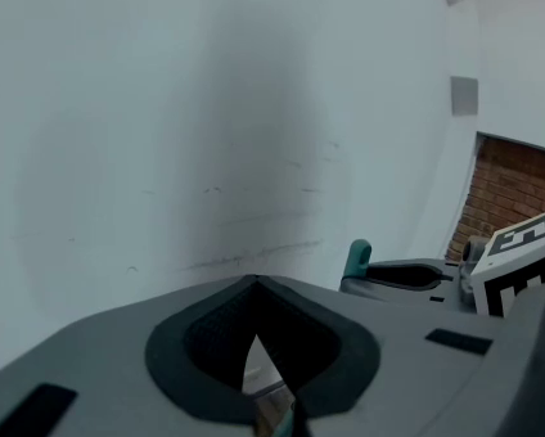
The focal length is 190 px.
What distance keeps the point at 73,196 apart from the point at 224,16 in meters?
0.268

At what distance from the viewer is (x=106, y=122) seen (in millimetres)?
137

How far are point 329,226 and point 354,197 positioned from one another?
0.298 ft

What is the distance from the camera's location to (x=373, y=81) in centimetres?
31.9

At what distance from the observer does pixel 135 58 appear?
0.402 feet

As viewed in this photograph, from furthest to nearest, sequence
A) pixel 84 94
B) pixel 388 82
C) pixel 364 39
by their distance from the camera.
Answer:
pixel 388 82 > pixel 364 39 > pixel 84 94

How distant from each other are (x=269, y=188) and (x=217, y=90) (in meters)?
0.155

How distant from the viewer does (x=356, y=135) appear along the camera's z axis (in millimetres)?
353

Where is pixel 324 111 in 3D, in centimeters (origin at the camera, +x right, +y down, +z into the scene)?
(9.0, -17.3, 28.4)

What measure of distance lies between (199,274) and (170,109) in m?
0.233

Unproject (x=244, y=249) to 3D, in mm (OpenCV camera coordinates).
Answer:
(-44, 51, 313)

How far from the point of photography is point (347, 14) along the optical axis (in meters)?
0.217

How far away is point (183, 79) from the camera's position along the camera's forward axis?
15.9 cm

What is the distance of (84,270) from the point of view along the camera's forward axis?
0.605 ft

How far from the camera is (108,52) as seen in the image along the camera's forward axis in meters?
0.104

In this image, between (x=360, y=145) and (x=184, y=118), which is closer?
(x=184, y=118)

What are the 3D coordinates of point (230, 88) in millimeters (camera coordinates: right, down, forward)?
(-47, -153, 192)

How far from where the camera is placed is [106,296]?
0.214 m

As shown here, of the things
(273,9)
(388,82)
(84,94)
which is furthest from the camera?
(388,82)

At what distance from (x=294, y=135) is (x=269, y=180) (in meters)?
0.079

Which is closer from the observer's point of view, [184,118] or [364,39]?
[184,118]

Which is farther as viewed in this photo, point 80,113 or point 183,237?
point 183,237

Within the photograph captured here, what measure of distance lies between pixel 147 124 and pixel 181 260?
0.606ft
